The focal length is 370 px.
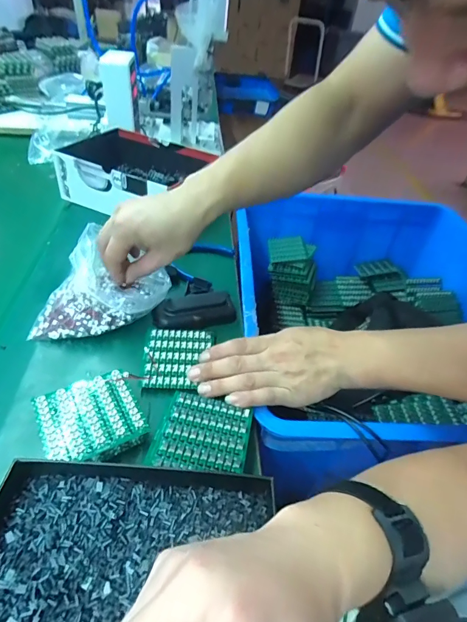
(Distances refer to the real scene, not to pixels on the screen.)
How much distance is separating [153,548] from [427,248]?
0.887 m

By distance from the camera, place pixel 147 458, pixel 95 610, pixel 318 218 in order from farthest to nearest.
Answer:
pixel 318 218, pixel 147 458, pixel 95 610

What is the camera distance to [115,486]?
0.260m

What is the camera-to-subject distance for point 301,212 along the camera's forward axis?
826 mm

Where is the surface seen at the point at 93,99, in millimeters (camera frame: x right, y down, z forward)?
(-337, -509, 888)

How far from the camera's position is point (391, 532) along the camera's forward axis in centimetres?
22.3

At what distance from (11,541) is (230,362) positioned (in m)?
0.234

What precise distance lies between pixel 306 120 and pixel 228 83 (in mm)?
2123

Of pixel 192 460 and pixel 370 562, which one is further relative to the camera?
pixel 192 460

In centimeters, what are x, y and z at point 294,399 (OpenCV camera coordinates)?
(6.4, 9.4, 39.4)

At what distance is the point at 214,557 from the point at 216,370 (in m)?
0.240

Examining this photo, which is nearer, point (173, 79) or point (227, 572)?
point (227, 572)

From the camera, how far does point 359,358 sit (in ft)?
1.282

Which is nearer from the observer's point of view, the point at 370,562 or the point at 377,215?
the point at 370,562

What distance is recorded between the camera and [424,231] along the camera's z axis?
0.876 m

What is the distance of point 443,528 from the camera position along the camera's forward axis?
0.929ft

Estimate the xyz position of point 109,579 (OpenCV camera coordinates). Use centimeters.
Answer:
(-7.9, 17.1, 23.5)

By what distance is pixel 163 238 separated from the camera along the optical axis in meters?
0.407

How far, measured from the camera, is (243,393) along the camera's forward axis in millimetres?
381

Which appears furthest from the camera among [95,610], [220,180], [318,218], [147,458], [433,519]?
[318,218]

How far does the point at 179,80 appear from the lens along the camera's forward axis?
2.856 feet

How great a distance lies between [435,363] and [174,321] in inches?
11.68

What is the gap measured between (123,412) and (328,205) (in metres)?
0.660
